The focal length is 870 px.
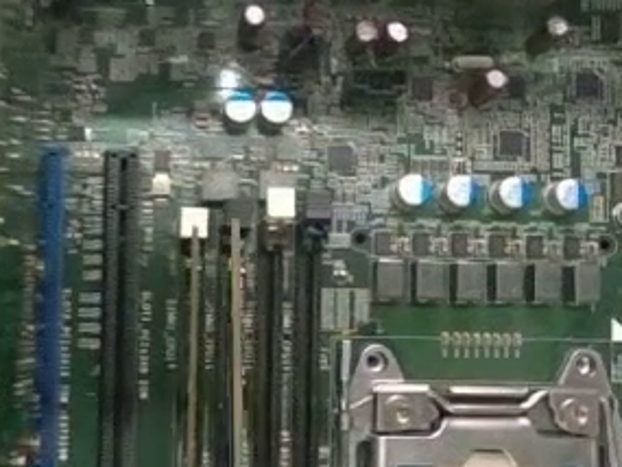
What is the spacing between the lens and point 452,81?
241 millimetres

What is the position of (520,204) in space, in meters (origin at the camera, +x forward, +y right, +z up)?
(0.234, 0.053, 0.007)

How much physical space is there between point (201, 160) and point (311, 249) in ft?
0.121

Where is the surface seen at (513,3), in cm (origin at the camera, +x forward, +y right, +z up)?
(22.6, 4.9, 5.7)

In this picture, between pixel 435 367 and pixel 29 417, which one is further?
pixel 435 367

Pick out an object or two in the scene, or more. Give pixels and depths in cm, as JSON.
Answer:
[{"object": "motherboard", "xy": [145, 79], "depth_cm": 22.7}]

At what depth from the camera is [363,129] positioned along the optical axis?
0.236m

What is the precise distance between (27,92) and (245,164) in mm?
69

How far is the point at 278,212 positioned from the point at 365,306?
0.039 m

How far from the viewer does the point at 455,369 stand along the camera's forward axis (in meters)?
0.235

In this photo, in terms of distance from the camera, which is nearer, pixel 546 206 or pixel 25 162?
pixel 25 162

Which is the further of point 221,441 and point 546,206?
point 546,206

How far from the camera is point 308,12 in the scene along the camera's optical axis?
0.765ft

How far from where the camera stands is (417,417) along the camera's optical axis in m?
0.228

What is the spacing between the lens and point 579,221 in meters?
0.244

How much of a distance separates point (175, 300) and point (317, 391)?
0.144 feet

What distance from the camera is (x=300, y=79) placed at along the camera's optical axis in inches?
9.20

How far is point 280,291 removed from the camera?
22.7cm
